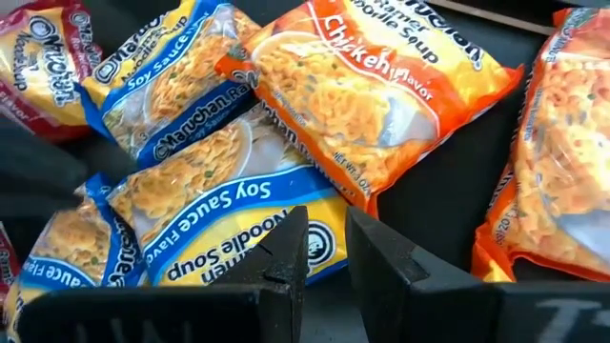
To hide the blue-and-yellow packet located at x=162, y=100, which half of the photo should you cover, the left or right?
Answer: Left.
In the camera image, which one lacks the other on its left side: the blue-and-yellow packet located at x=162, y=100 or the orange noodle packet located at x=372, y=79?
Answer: The blue-and-yellow packet.
